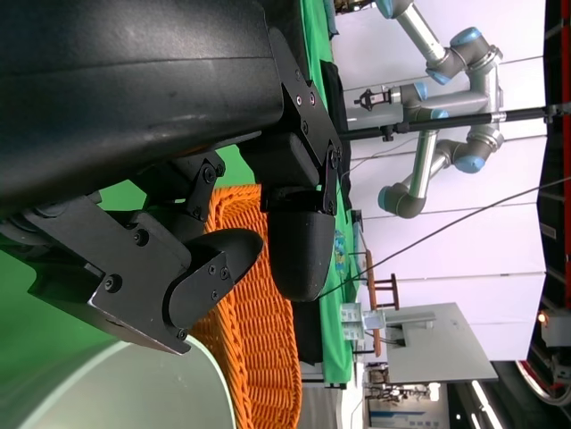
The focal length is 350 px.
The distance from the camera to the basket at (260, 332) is 44.7 centimetres.
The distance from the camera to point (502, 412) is 452.8 centimetres.
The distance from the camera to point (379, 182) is 183.8 centimetres.
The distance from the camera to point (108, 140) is 6.1 centimetres.
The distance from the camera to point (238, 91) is 8.6 centimetres.
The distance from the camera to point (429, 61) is 139.4 centimetres.
